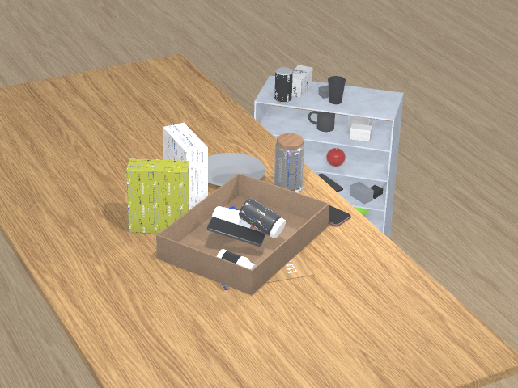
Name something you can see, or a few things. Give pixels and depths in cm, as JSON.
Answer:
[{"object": "jar", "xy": [289, 161], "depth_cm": 348.9}, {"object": "phone", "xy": [235, 231], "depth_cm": 323.6}]

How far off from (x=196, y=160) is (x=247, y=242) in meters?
0.284

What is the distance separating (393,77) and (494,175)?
1101 mm

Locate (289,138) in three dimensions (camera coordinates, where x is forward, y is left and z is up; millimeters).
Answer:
(3503, -88, 161)

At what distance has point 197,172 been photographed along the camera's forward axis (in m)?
3.339

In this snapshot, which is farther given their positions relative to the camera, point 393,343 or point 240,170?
point 240,170

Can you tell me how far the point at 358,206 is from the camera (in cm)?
473.3

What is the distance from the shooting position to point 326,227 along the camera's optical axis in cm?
337.3

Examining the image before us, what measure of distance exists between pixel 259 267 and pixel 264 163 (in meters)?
0.668

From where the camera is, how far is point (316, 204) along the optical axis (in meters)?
3.361

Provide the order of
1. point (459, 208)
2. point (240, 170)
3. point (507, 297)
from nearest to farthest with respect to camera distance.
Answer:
point (240, 170), point (507, 297), point (459, 208)

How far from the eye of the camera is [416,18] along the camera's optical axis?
23.312 feet

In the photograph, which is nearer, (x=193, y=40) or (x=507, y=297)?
(x=507, y=297)

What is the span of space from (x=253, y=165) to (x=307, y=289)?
0.640m

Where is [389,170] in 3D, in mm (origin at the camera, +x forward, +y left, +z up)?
(4620, -501, 92)

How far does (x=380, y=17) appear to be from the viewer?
711.4cm

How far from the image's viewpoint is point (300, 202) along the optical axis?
3391mm

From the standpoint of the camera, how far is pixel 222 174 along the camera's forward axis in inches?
142.10
